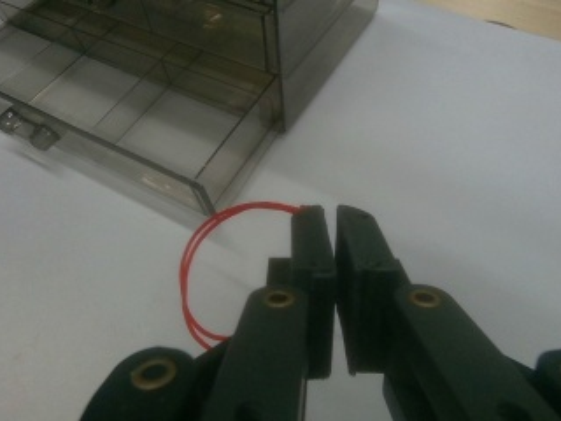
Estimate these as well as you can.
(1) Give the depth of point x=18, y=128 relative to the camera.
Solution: 20.5 cm
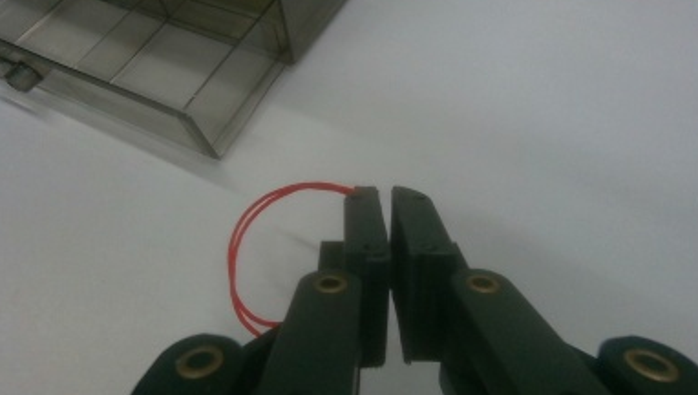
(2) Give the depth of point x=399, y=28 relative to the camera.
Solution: 21.0 cm
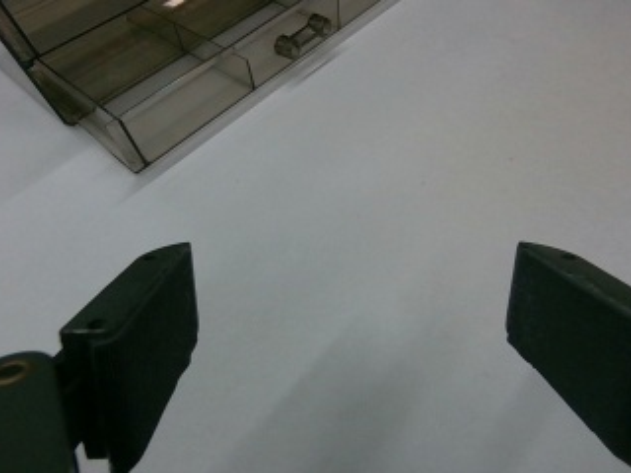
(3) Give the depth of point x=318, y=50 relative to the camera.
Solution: 25.0 cm
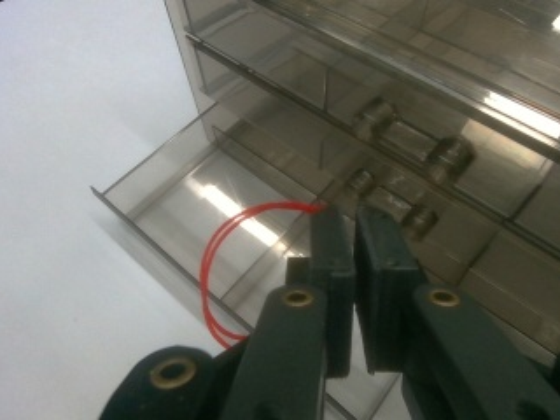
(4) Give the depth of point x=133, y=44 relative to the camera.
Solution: 27.9 cm
